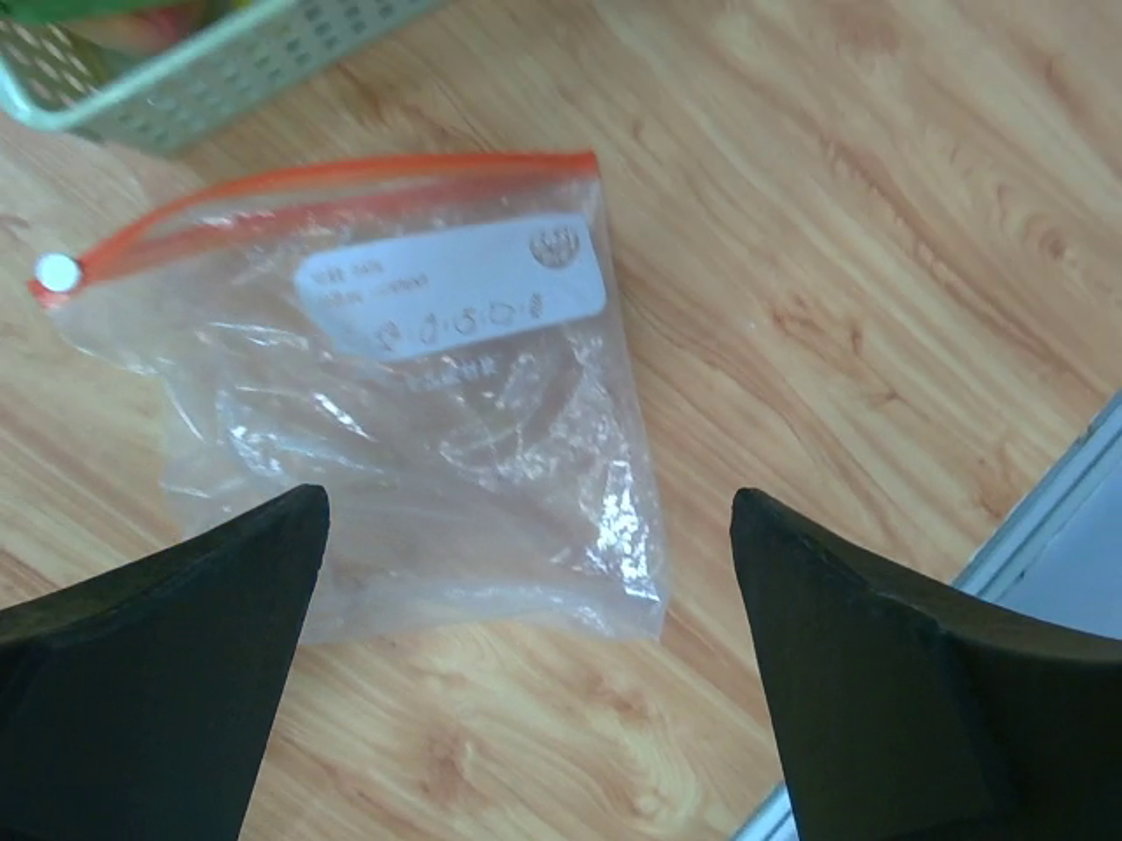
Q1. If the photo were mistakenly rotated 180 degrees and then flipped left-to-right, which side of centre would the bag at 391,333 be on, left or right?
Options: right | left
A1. left

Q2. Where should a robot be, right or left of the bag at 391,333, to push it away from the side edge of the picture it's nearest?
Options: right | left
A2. left

